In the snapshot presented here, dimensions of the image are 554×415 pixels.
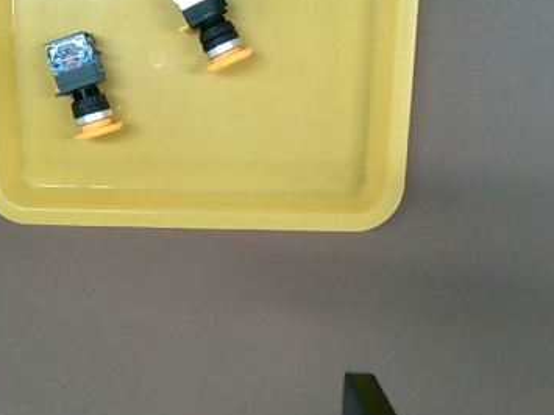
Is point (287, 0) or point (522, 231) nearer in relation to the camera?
point (287, 0)

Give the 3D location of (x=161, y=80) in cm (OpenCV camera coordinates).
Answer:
(-9.2, -10.1, 47.0)

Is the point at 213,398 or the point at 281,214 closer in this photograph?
the point at 281,214

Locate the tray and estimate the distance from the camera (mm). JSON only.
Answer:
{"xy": [333, 117], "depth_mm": 488}

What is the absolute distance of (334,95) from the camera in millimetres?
483

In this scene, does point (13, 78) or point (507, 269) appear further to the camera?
point (507, 269)

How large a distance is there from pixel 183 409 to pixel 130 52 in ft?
1.040

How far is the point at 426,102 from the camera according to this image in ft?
1.599

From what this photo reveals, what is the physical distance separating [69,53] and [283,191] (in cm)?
20.1

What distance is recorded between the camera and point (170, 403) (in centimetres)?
54.6

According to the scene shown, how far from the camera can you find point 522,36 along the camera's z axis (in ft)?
1.569

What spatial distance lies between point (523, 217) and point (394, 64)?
0.561 feet

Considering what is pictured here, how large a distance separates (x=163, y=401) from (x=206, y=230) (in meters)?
0.166

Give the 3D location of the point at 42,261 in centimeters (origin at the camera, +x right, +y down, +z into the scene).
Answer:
(-20.1, 4.6, 50.3)

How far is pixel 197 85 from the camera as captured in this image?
0.473 metres

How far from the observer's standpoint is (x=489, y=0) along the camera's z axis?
469 millimetres

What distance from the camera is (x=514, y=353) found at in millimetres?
551

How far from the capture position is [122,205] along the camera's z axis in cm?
47.6
